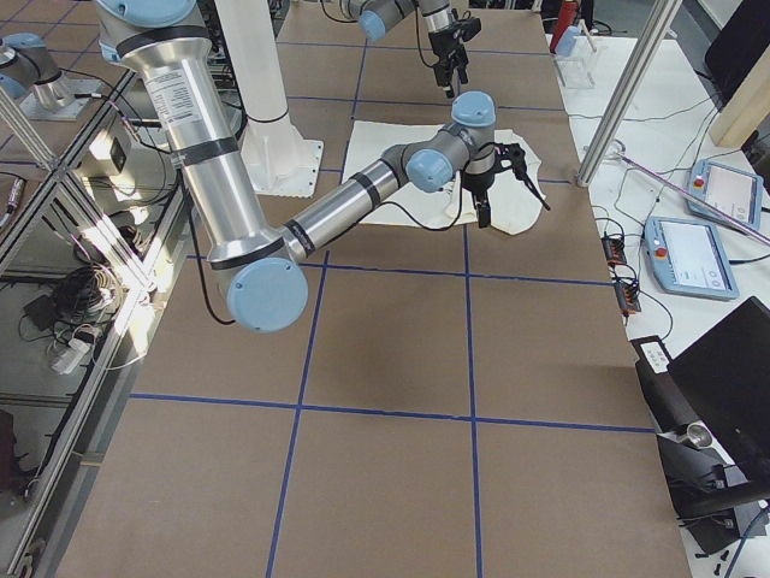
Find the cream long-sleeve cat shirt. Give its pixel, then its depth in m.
(511, 201), 1.399 m
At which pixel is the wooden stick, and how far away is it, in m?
(581, 22), 1.919 m
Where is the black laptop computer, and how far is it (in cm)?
(723, 378), 87.4 cm
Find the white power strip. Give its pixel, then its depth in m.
(76, 349), 1.846 m
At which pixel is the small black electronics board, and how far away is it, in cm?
(614, 247), 137.5 cm
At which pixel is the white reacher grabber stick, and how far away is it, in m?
(617, 149), 1.708 m
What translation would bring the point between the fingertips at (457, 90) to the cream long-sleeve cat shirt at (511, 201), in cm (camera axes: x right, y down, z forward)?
19.1, 29.4, 12.6
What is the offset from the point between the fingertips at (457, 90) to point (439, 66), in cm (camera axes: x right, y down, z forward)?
-6.3, -2.3, -9.4
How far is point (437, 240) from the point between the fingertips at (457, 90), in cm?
42.9
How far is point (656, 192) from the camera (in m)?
1.568
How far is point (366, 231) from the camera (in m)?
1.322
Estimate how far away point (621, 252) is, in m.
1.372
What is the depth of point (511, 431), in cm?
99.1
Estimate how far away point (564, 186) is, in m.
1.443
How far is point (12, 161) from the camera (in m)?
1.530
